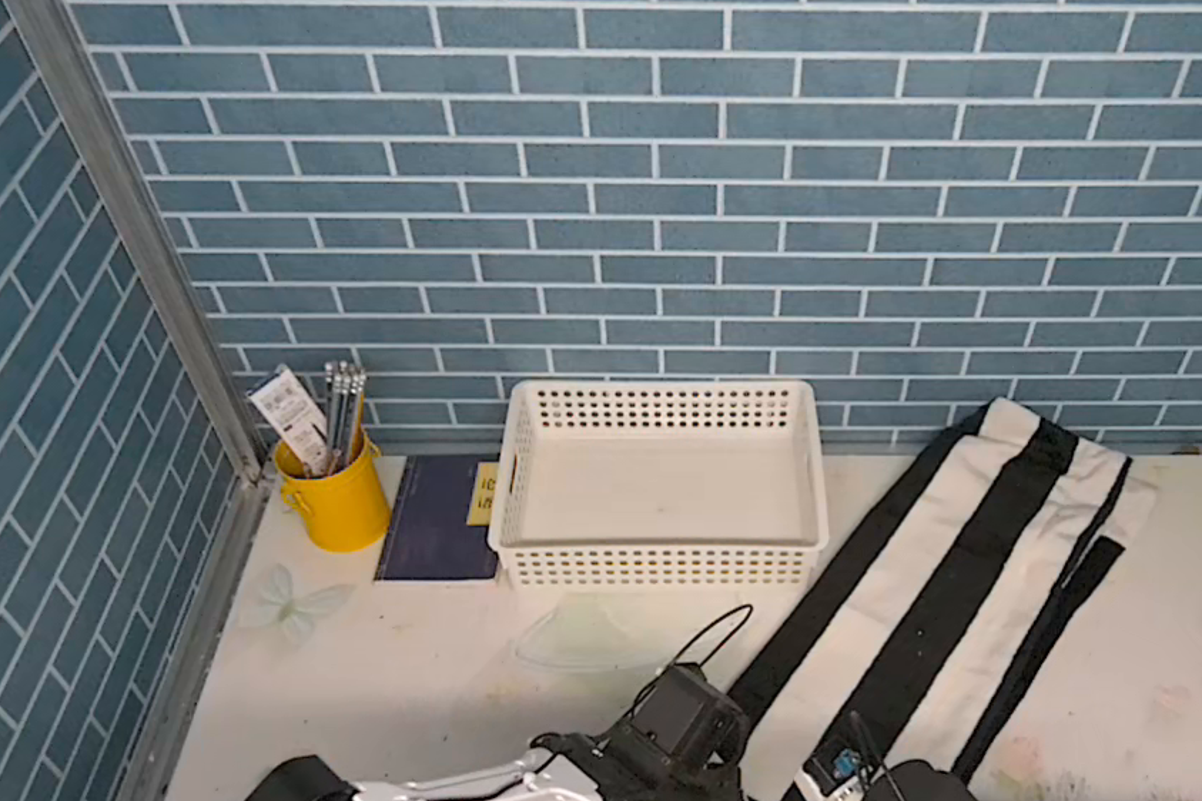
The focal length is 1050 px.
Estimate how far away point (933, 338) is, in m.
1.144
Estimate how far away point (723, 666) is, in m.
1.035
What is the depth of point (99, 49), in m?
0.903
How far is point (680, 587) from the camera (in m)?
1.082
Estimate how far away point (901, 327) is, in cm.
113.2
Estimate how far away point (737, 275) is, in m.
1.079
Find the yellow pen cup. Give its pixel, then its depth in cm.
(347, 508), 108.4 cm
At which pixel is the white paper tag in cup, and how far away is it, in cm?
(283, 396), 105.3 cm
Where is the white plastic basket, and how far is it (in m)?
(595, 482), 1.203 m
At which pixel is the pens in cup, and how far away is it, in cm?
(344, 382), 104.4 cm
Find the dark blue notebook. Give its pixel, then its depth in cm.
(432, 535), 113.2 cm
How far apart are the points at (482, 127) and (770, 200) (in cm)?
27.7
